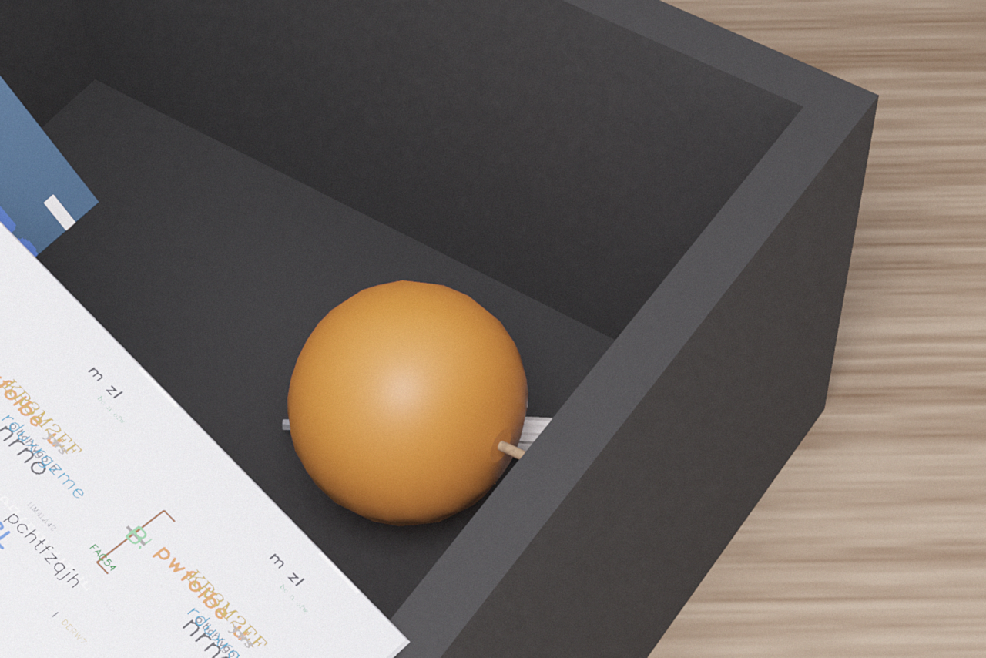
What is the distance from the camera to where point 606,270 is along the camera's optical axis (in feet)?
1.95

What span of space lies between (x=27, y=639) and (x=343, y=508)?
196 millimetres

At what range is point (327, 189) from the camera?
647mm

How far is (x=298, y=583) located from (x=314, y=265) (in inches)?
8.96

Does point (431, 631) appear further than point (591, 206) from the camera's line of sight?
No

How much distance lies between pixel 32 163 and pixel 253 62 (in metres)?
0.15

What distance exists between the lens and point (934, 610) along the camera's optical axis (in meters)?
0.56

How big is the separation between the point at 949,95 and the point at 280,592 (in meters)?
0.34

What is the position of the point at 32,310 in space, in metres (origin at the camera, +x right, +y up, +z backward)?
(-0.088, 0.004, -0.424)

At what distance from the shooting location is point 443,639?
419 mm

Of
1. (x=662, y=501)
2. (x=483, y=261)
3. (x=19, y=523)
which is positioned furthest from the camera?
(x=483, y=261)

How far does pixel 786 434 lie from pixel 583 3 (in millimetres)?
128

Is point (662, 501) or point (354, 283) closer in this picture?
point (662, 501)

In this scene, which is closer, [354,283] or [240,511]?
[240,511]

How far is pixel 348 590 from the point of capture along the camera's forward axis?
0.42 m

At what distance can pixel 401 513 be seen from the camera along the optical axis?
21.29 inches

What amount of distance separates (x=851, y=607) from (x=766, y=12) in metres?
0.22

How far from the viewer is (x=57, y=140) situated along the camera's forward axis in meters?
0.67

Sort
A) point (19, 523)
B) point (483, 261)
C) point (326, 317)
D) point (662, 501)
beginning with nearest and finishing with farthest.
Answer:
point (19, 523) → point (662, 501) → point (326, 317) → point (483, 261)

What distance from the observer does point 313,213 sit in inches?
25.39

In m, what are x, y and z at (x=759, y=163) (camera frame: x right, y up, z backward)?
(0.060, 0.037, -0.495)

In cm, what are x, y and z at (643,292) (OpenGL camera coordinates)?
(4.0, 1.0, -59.1)

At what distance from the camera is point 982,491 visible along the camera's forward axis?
1.917ft
